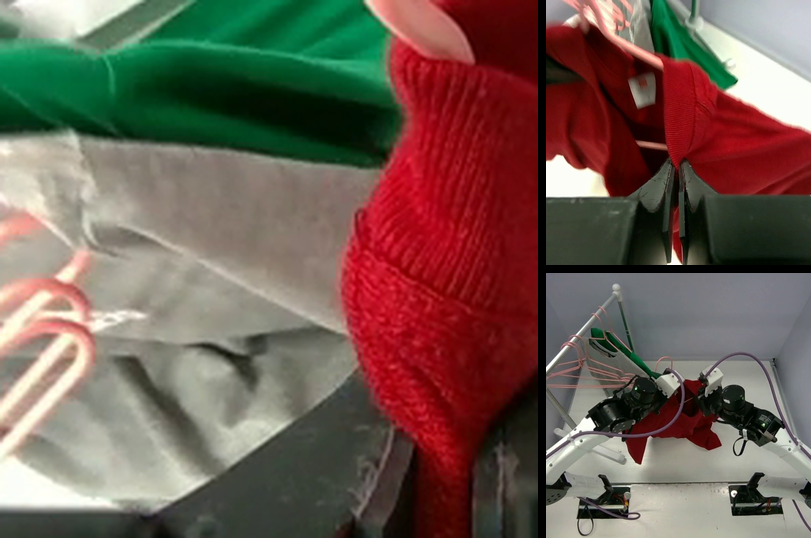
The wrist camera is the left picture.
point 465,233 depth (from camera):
3.7 inches.
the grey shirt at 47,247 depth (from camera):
12.7 inches.
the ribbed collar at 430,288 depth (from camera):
3.7 inches.
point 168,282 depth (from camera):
15.4 inches.
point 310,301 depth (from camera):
13.9 inches.
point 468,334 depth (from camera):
3.7 inches.
